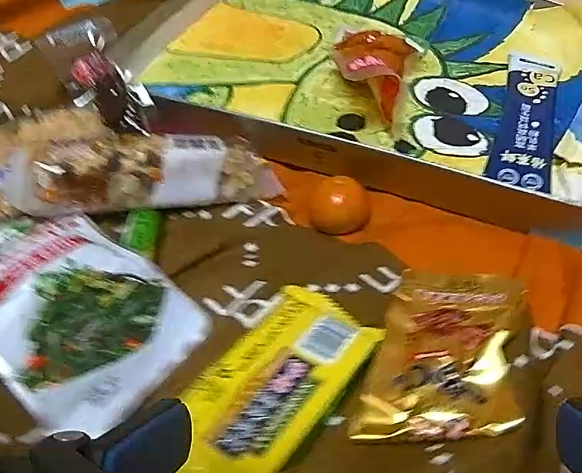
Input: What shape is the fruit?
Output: The fruit is round.
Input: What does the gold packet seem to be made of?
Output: Shiny foil or plastic film
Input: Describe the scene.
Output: Several packaged foods and an orange fruit lie on a brown and orange patterned cloth. Behind them is a box or tray with a colorful cartoon face, holding a couple of small packets. Dark gripper tips show at the bottom edge.
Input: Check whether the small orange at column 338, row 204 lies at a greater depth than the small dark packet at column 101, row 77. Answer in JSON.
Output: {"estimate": false}
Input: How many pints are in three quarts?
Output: There are six pints in three quarts.
